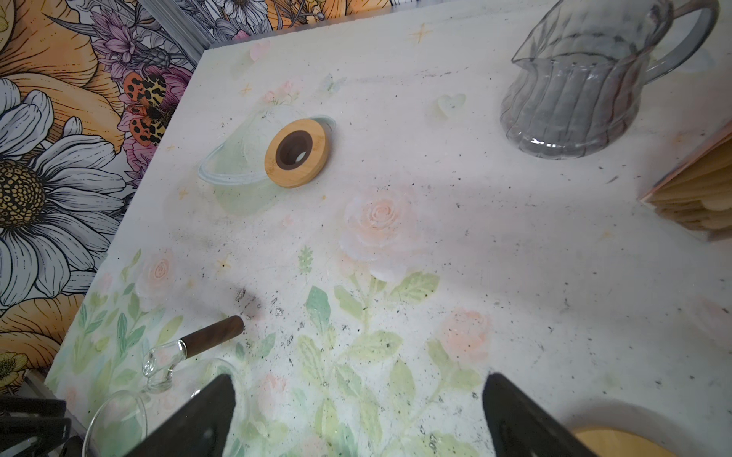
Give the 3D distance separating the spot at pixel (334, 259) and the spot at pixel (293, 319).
3.3 inches

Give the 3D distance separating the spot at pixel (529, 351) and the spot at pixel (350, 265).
7.5 inches

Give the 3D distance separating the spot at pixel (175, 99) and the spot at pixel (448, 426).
31.9 inches

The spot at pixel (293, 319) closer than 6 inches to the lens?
nope

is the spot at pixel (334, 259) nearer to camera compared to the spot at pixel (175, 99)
yep

